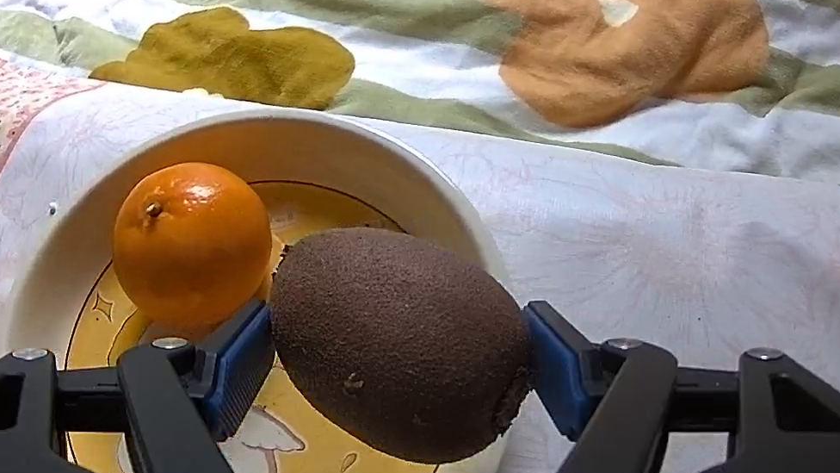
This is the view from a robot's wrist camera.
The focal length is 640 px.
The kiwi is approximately 57 millimetres in width.
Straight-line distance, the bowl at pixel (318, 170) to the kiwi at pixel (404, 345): 150 millimetres.
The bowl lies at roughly 258 millimetres from the camera.
